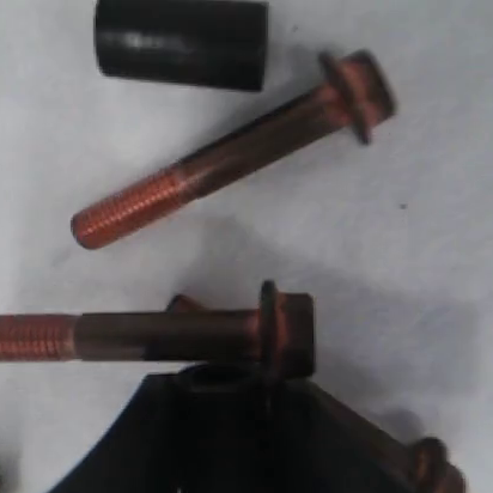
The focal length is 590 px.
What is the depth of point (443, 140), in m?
0.12
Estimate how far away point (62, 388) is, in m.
0.14
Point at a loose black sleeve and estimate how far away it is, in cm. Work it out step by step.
Location: (182, 43)
Opposite edges: (94, 33), (267, 47)
Size in pixels = sqrt((267 - 94)^2 + (47 - 33)^2) = 174 px
True size: about 3.1 cm
Depth = focal length * true size / size in pixels = 590 * 3.1 / 174 = 10.5 cm
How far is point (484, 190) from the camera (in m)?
0.13
